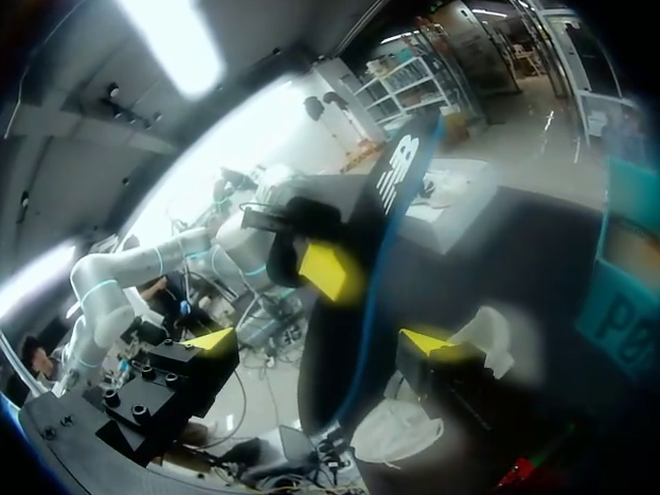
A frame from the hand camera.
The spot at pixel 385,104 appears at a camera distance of 4085 mm.
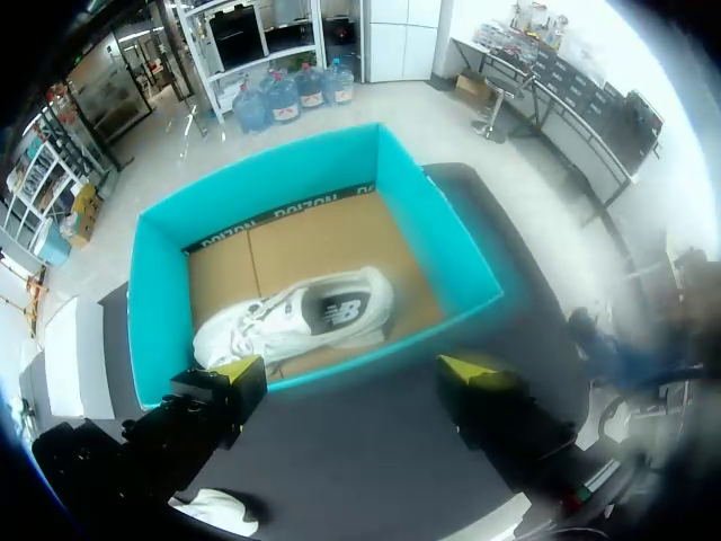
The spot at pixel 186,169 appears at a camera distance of 1638 mm.
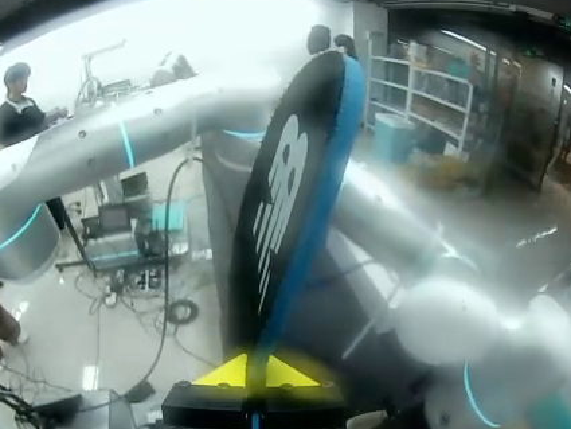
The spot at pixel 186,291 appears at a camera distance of 1730 mm.
